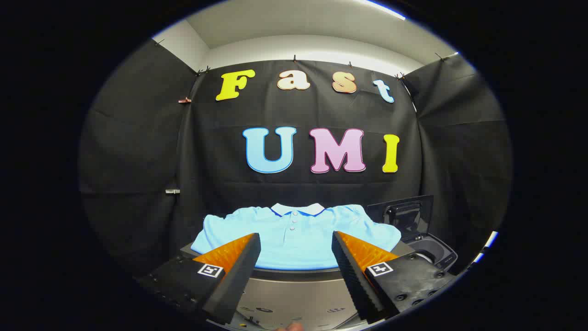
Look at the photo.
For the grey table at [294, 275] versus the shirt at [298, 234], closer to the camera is the grey table.
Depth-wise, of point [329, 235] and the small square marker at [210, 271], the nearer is the small square marker at [210, 271].
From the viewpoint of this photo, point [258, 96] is 885 mm away.
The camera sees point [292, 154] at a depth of 905 mm.
